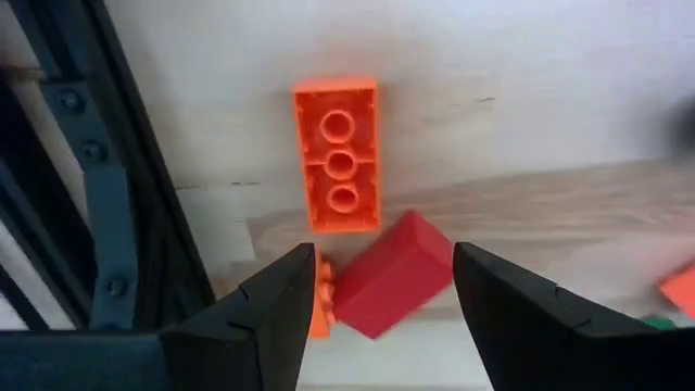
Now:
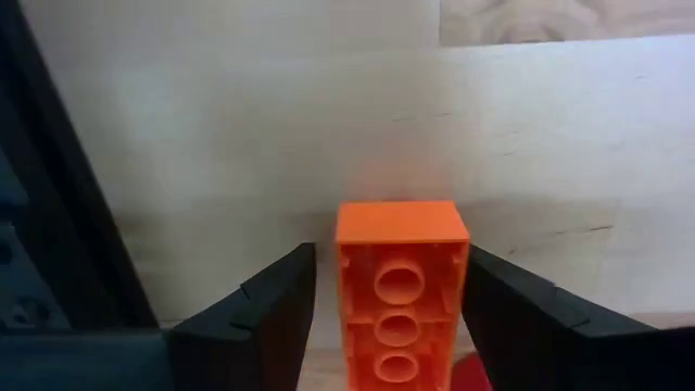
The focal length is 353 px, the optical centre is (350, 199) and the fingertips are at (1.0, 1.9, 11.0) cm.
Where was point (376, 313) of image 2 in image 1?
[325, 155]
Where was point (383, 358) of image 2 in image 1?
[333, 191]
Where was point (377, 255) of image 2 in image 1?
[320, 102]
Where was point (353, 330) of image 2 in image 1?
[311, 172]
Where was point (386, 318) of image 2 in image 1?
[331, 155]
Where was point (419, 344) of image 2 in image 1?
[358, 180]
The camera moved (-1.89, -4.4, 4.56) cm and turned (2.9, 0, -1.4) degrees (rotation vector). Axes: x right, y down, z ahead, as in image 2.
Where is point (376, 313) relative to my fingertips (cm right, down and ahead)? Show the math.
Match in image 1: (325, 155)
Lens distortion: small
Corrected for the turn = (325, 155) rotated by (-2.9, 0, 1.4) degrees = (326, 172)
Parallax in y = 172 - 313 = -141 px
Pixels from centre = 172 - 199 = -27 px
Depth = (focal length · move down - pixels from centre · move ahead) / parallax = (353 · (-4.4) - (-27) · 4.56) / (-141) = (-1553.2 - (-123.12)) / (-141) = -1430.08 / (-141) = 10.1 cm
Right of the camera = (x - centre x) · depth / focal length = (376 - 350) · 10.1 / 353 = 0.7 cm
Down from the camera = (y - centre y) · depth / focal length = (313 - 199) · 10.1 / 353 = 3.3 cm
From the fingertips = (right, down, depth) - fingertips = (0.7, 3.3, 10.1) - (1.0, 1.9, 11.0) = (-0.3, 1.4, -0.9) cm
Would closing now pinch that exact spot? yes
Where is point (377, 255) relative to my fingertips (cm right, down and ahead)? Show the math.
Match in image 1: (320, 102)
Lens distortion: small
Corrected for the turn = (320, 102) rotated by (-2.9, 0, 1.4) degrees = (323, 120)
Parallax in y = 120 - 255 = -135 px
Pixels from centre = 120 - 199 = -79 px
Depth = (focal length · move down - pixels from centre · move ahead) / parallax = (353 · (-4.4) - (-79) · 4.56) / (-135) = (-1553.2 - (-360.24)) / (-135) = -1192.96 / (-135) = 8.8 cm
Right of the camera = (x - centre x) · depth / focal length = (377 - 350) · 8.8 / 353 = 0.7 cm
Down from the camera = (y - centre y) · depth / focal length = (255 - 199) · 8.8 / 353 = 1.4 cm
From the fingertips = (right, down, depth) - fingertips = (0.7, 1.4, 8.8) - (1.0, 1.9, 11.0) = (-0.3, -0.5, -2.2) cm
Would closing now pinch that exact spot? maybe
